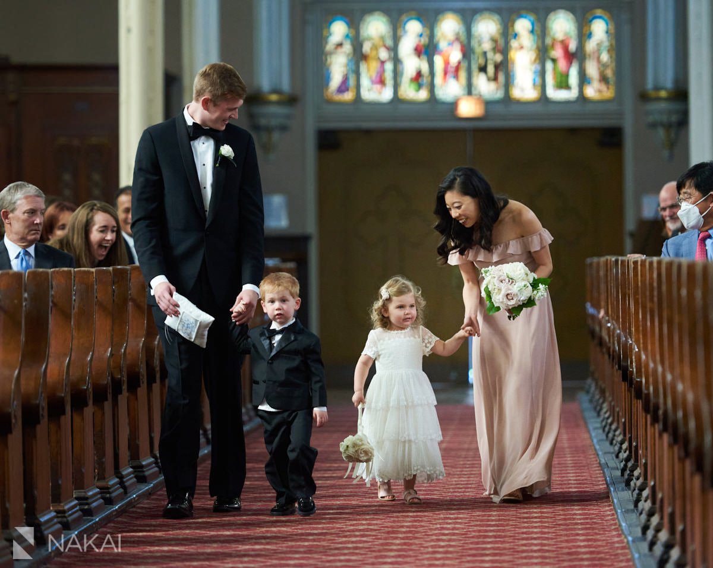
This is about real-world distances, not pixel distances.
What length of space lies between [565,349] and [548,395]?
18273 millimetres

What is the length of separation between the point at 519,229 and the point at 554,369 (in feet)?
2.10

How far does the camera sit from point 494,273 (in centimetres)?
970

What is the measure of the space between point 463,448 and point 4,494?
22.6 feet

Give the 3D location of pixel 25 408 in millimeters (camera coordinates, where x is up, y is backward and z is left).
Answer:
(-430, -8029, 1146)

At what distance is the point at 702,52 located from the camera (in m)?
19.7

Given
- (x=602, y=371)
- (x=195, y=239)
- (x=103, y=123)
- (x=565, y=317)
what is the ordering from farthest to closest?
(x=565, y=317) → (x=103, y=123) → (x=602, y=371) → (x=195, y=239)

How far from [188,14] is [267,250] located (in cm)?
574

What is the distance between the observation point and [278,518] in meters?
9.22

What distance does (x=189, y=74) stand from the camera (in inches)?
851

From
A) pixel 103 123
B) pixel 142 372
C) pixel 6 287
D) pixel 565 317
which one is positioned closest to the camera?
pixel 6 287

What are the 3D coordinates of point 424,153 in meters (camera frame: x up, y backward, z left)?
(1.61, -28.62, -0.84)

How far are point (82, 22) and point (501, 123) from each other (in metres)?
5.48

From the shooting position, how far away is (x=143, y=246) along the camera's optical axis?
9.01m

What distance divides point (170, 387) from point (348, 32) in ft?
61.3

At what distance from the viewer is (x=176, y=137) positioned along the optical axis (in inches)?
362

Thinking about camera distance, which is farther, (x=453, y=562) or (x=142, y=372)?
(x=142, y=372)

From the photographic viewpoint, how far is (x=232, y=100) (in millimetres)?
8983

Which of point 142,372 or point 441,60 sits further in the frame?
point 441,60

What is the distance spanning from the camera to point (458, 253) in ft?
34.1

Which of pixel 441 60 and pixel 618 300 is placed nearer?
pixel 618 300

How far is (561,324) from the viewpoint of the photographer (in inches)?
1122

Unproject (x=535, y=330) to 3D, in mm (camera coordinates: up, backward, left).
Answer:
(-201, -10145, -780)
